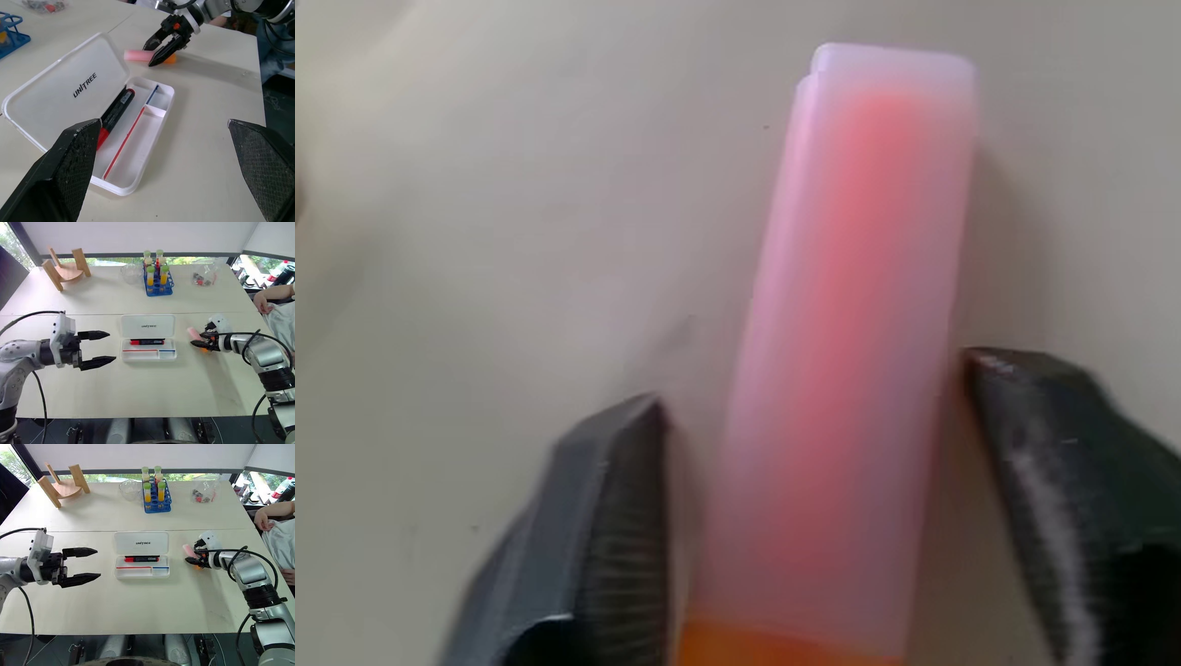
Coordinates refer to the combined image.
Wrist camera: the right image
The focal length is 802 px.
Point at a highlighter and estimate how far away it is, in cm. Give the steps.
Position in the image: (857, 285)
Endpoints: (730, 392), (935, 427)
Size in the image = sqrt((935 - 730)^2 + (427 - 392)^2) = 208 px
True size ≈ 2.4 cm
Distance = focal length * true size / size in the image = 802 * 2.4 / 208 = 9.3 cm
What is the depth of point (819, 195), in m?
0.101
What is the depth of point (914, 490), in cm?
8.8
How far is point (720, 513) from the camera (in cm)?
9.0
